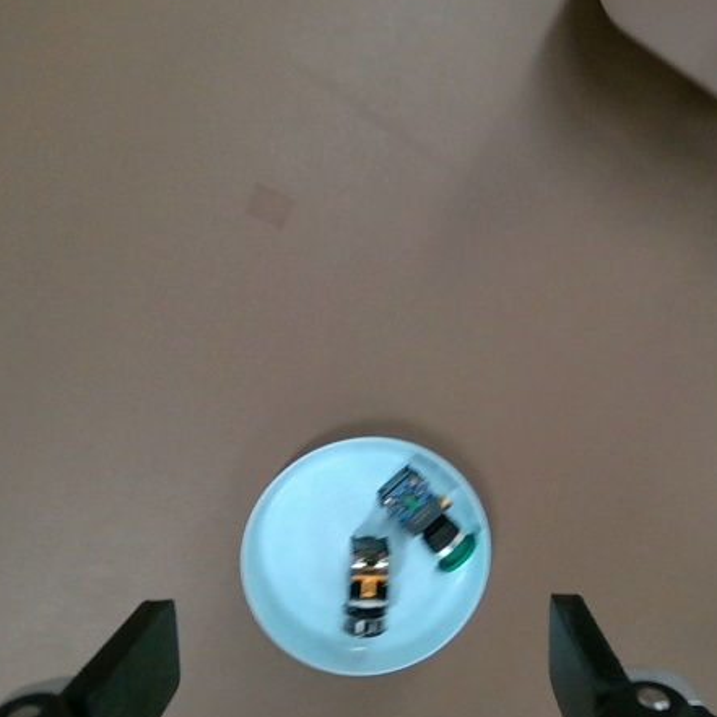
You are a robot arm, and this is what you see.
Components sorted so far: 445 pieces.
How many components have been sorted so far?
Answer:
A total of 445 pieces have been sorted so far.
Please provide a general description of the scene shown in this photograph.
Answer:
A round, pale blue plate rests on a plain brownish surface and holds two small devices that resemble electrical switch components. Two dark gripper fingers are visible at the lower left and lower right edges. Part of a pale object appears in the upper right corner.
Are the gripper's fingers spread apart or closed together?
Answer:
Spread apart
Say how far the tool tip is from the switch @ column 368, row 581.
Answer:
about 30.1 centimeters
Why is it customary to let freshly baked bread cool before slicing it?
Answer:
Cooling allows the crumb to set, so that the bread slices cleanly and does not become gummy.
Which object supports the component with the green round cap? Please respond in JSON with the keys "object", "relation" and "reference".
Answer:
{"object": "component with a green round cap", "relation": "on", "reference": "round pale plate"}
